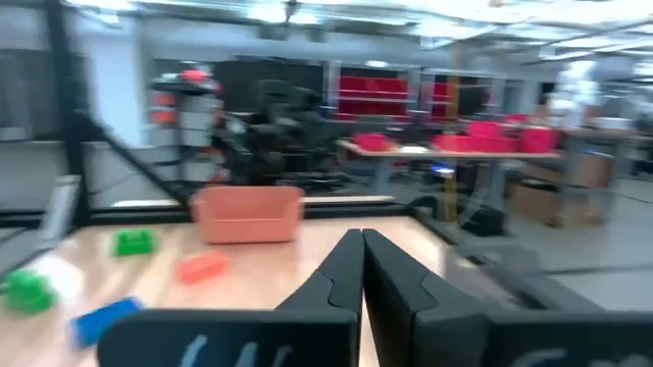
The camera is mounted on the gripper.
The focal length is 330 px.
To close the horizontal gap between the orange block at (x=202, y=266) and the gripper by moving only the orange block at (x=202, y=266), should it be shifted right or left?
right
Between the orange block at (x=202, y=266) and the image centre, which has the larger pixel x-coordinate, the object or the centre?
the centre
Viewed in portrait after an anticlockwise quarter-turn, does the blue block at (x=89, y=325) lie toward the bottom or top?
bottom
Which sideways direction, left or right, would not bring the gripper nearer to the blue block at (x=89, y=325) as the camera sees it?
right
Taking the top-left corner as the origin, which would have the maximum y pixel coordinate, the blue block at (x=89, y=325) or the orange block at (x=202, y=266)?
the blue block
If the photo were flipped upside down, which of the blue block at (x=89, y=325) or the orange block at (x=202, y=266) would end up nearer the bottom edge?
the orange block
